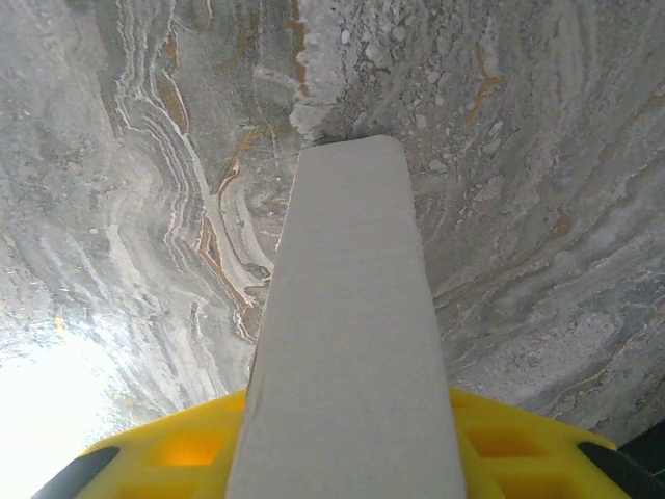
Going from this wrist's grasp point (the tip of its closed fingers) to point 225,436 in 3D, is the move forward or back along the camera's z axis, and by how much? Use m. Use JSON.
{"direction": "back", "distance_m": 0.025}

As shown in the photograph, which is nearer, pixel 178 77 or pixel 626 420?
pixel 178 77

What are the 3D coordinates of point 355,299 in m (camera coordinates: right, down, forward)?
(0.003, 0.009, 0.078)

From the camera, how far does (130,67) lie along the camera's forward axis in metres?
0.104

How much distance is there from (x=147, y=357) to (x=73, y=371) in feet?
0.128

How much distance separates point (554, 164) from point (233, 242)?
10.8 cm

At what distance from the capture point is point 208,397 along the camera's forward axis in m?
0.209

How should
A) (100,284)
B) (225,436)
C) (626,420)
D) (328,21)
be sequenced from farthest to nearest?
(626,420) → (100,284) → (328,21) → (225,436)

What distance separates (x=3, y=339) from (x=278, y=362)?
169mm

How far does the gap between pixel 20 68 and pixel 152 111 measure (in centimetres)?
3.2

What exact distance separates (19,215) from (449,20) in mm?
143

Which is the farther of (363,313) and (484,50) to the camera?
(484,50)

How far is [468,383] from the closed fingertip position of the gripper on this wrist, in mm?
138

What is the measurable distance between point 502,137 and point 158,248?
0.119m

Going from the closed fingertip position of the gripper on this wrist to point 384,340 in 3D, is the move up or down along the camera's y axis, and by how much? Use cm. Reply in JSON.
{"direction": "up", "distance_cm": 1.9}

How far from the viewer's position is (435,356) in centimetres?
6.8

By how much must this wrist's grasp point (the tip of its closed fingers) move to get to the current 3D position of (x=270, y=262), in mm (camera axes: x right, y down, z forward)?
(-26, -30, 57)

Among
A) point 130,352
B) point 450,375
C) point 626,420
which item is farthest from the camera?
point 626,420

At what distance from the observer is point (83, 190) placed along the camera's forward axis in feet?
0.416

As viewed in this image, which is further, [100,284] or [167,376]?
[167,376]

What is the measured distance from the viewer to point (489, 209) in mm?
138

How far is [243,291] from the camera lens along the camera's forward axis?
15.9cm

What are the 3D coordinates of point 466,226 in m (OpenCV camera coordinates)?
(0.045, -0.008, 0.142)

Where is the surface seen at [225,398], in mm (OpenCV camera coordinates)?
(-22, 29, 81)

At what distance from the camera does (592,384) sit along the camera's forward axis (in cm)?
21.5

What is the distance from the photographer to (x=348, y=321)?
0.074 metres

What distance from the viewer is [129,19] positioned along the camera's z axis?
0.317 feet
